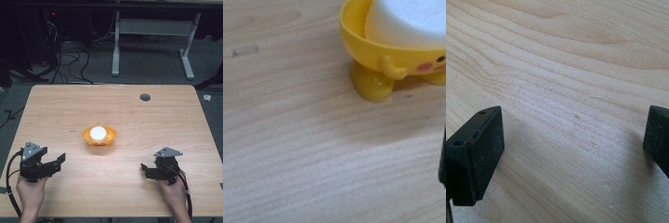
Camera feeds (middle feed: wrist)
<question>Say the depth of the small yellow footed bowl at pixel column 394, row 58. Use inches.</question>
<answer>The depth is 8.7 inches.</answer>
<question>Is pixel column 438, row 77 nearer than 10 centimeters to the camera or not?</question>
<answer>no</answer>
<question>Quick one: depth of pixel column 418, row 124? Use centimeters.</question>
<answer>Roughly 25.7 centimeters from the viewpoint.</answer>
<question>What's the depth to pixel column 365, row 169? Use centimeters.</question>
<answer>22.4 centimeters or so.</answer>
